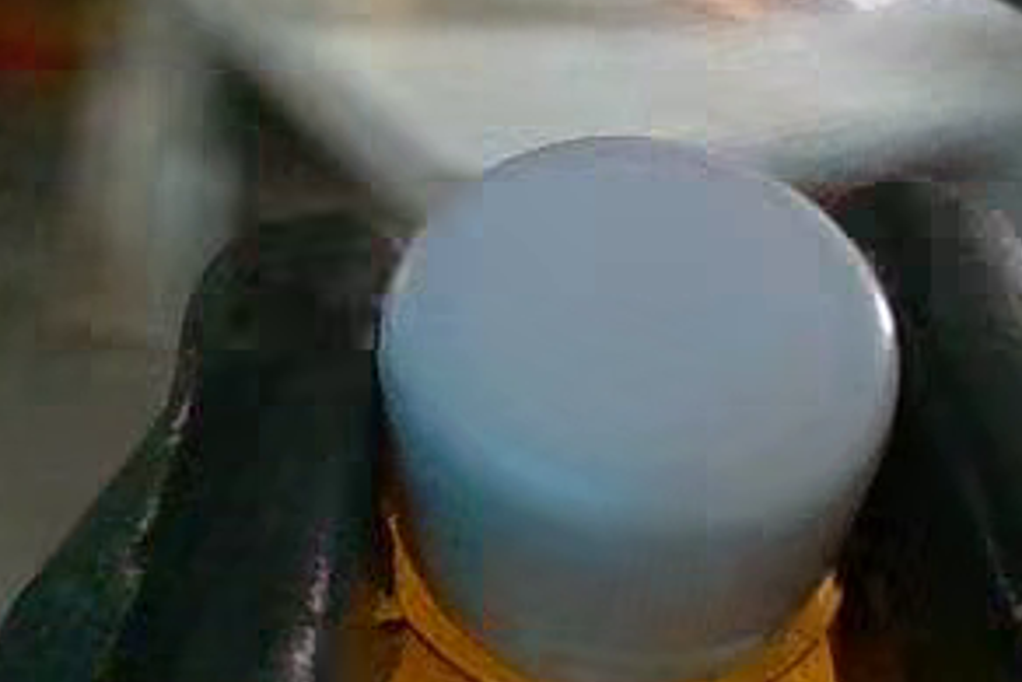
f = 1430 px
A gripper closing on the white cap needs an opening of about 2.6 cm.
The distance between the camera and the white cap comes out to 7.5 cm.
